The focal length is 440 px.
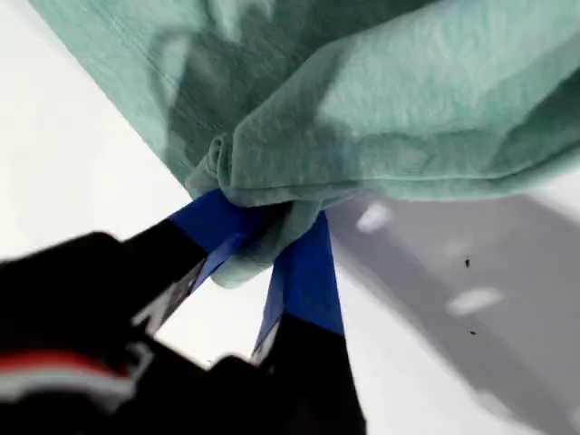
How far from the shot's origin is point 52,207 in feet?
0.714

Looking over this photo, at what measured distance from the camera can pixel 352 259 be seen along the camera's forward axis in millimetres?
134

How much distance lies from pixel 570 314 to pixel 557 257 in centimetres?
1.8

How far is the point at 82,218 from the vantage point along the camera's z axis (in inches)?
8.38

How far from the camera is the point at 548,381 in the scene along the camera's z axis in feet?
0.418

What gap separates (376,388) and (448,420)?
2.7cm

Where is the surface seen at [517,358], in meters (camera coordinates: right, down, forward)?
(0.066, 0.040, 0.128)

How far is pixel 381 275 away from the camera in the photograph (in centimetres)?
13.2

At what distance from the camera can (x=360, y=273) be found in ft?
0.444

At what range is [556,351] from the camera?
0.119 meters

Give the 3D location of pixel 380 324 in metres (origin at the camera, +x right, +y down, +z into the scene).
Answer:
(0.030, 0.035, 0.145)

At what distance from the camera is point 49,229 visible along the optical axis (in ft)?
0.762

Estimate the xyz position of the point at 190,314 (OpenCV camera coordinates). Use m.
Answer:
(-0.043, 0.043, 0.199)

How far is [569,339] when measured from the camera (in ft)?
0.378
